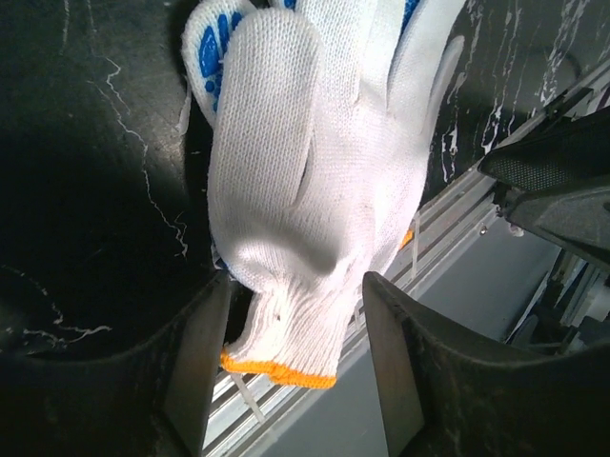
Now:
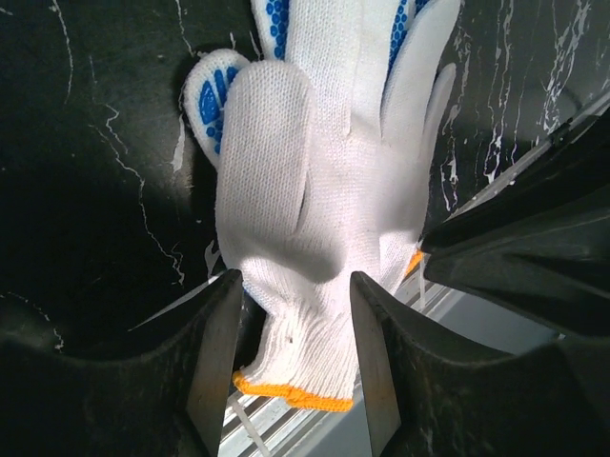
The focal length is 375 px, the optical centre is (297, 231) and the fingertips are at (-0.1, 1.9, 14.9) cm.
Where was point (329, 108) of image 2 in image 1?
[338, 70]
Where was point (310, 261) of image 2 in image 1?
[307, 235]
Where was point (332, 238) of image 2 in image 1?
[331, 212]
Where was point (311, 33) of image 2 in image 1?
out of view
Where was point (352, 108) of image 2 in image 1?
[361, 73]
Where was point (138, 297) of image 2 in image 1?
[140, 269]
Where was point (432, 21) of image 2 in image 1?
out of view
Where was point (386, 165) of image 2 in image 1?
[389, 138]
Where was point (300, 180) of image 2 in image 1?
[304, 147]
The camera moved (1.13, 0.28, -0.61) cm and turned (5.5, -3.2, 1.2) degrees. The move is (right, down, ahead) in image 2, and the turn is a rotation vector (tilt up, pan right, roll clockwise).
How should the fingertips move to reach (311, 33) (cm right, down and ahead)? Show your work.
Same point in image 1: out of view, so can't triangulate
Estimated depth: about 13.1 cm
Right of the camera = (x - centre x) * depth / focal length = (311 - 297) * 13.1 / 375 = 0.5 cm
Down from the camera = (y - centre y) * depth / focal length = (33 - 231) * 13.1 / 375 = -6.9 cm
From the fingertips = (right, down, depth) - fingertips = (0.5, -6.9, 13.1) - (-0.1, 1.9, 14.9) = (0.6, -8.8, -1.8) cm
Between the fingers? no
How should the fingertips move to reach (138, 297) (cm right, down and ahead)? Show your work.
Same point in image 1: (140, 269)
Lens distortion: small
With the camera's turn undone = (140, 269) rotated by (-5.5, 3.2, -1.2) degrees = (163, 308)
Shift in x = 163 - 138 = 25 px
Pixels from centre = 163 - 297 = -134 px
Depth = (focal length * move right - pixels from centre * move ahead) / shift = (375 * 1.13 - (-134) * (-0.61)) / 25 = (423.75 - 81.74) / 25 = 342.01 / 25 = 13.7 cm
Right of the camera = (x - centre x) * depth / focal length = (138 - 297) * 13.7 / 375 = -5.8 cm
Down from the camera = (y - centre y) * depth / focal length = (297 - 231) * 13.7 / 375 = 2.4 cm
From the fingertips = (right, down, depth) - fingertips = (-5.8, 2.4, 13.7) - (-0.1, 1.9, 14.9) = (-5.7, 0.5, -1.2) cm
Between the fingers? no
